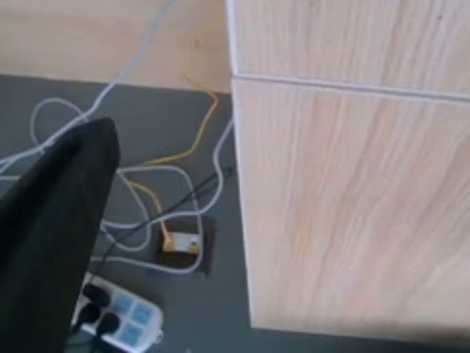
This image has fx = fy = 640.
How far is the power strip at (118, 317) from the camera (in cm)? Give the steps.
True size ≈ 8.6 cm
Edge pixels: (106, 344), (131, 292)
Size in the image = √((131 − 106)² + (344 − 292)²) = 58 px
Distance = focal length × true size / size in the image = 640 × 8.6 / 58 = 94.9 cm
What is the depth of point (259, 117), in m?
0.428
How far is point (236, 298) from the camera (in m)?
1.048
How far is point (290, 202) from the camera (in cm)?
54.6
